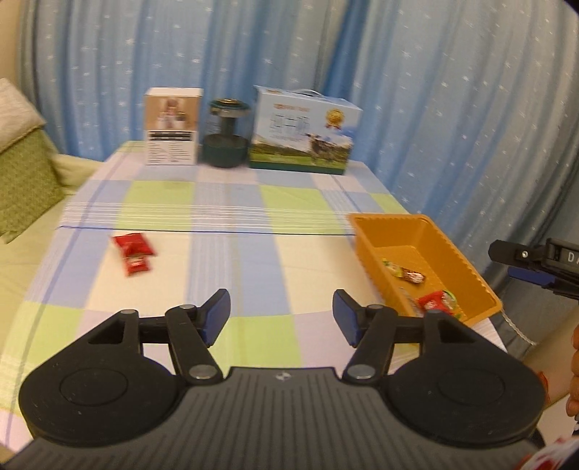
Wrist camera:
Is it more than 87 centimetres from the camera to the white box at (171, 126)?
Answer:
No.
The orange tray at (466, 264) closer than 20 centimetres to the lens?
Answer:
No.
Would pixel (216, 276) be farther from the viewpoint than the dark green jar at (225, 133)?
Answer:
No.
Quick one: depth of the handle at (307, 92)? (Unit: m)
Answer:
Looks like 0.652 metres.
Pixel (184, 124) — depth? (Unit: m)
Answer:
Looks like 0.586 metres.
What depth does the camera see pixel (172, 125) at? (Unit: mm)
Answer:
I'd estimate 578 millimetres.
